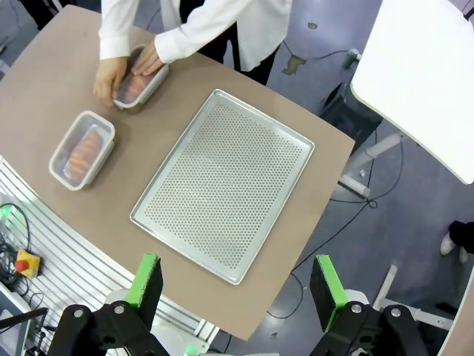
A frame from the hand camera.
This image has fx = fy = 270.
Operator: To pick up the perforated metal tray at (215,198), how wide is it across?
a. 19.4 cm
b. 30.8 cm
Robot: b. 30.8 cm
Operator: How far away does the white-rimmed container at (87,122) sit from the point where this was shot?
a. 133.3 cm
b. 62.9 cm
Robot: b. 62.9 cm
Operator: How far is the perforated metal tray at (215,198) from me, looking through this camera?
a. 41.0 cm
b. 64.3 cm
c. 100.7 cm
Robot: b. 64.3 cm
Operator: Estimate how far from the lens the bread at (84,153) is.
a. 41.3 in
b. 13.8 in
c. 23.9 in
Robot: c. 23.9 in
